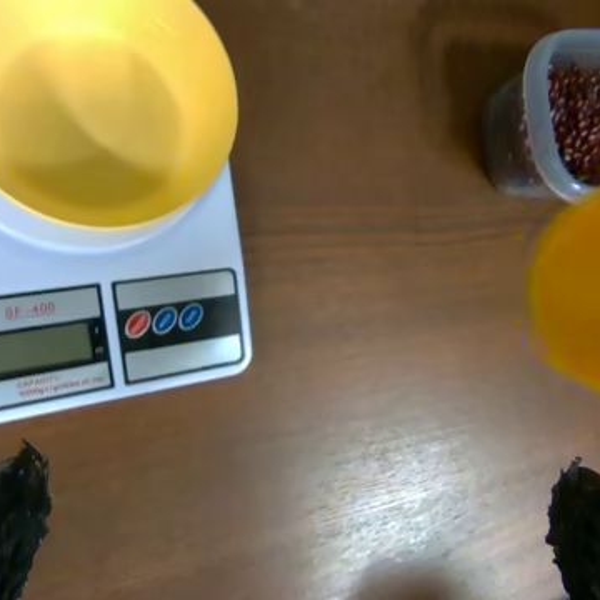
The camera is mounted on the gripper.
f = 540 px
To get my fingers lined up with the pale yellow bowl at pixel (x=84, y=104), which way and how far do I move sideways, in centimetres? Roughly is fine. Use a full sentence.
Laterally, the pale yellow bowl at pixel (x=84, y=104) lies away from the gripper tips by 11 centimeters to the left.
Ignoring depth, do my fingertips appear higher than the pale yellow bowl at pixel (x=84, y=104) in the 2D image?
No.
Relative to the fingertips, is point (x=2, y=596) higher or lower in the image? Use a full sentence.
In the image, point (x=2, y=596) appears lower than the fingertips.
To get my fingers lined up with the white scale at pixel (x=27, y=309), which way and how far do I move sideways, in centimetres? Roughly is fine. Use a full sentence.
Laterally, the white scale at pixel (x=27, y=309) lies away from the gripper tips by 14 centimeters to the left.
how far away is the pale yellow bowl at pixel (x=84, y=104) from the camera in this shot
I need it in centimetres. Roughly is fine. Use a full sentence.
Seen from the camera, the pale yellow bowl at pixel (x=84, y=104) lies at a depth of 26 centimeters.
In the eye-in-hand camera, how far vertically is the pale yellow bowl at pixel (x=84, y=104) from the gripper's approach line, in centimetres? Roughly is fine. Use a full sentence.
Aligning the fingers with the pale yellow bowl at pixel (x=84, y=104), as seen in the wrist camera, takes a vertical move of 4 centimeters up.
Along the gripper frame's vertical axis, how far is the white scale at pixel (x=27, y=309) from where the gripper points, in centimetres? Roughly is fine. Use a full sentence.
For the arm to point straight at the white scale at pixel (x=27, y=309), its up/down shift in the tool frame is 5 centimeters down.
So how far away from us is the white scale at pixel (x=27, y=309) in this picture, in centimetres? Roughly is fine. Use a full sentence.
The camera depth at the white scale at pixel (x=27, y=309) is 27 centimeters.
